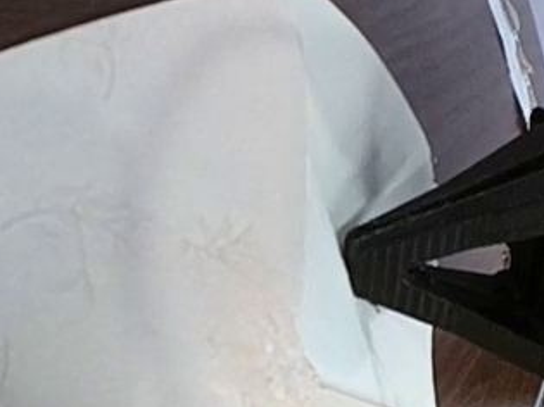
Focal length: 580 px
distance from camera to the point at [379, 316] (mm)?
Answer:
174
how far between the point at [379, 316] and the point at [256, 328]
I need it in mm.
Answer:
60
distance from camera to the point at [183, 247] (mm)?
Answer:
112
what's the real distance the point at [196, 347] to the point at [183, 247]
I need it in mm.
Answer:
20
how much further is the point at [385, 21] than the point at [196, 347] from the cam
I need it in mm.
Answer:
103
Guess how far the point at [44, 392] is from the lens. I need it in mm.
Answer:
84
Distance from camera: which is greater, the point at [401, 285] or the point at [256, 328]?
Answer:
point at [401, 285]
